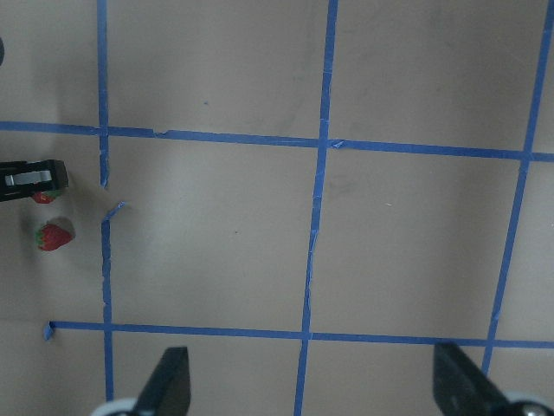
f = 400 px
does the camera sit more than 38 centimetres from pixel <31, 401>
Yes

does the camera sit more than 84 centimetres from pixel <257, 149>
No

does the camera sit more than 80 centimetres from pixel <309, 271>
No

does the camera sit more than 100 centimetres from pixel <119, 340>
No

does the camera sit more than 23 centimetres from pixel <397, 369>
Yes

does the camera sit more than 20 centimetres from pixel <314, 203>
Yes

